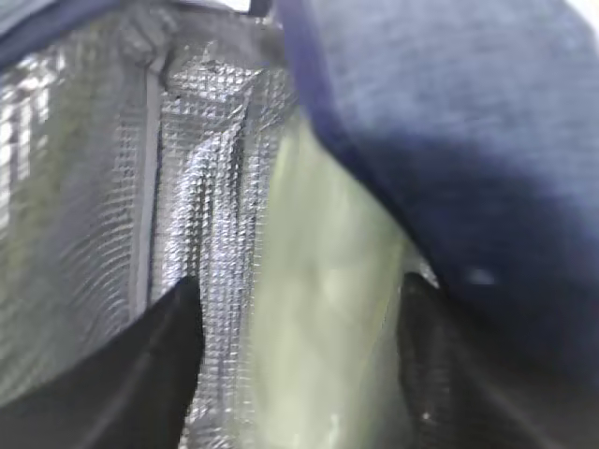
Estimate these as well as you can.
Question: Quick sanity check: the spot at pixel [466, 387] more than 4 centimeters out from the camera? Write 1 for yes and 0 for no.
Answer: 1

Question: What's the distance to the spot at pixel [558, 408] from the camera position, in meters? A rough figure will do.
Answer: 0.06 meters

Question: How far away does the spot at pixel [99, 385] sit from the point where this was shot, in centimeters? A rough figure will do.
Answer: 7 centimeters

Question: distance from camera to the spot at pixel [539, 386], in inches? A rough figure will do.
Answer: 3 inches

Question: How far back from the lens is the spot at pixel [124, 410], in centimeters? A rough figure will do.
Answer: 7 centimeters

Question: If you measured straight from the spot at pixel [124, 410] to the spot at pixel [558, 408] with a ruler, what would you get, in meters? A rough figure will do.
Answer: 0.06 meters

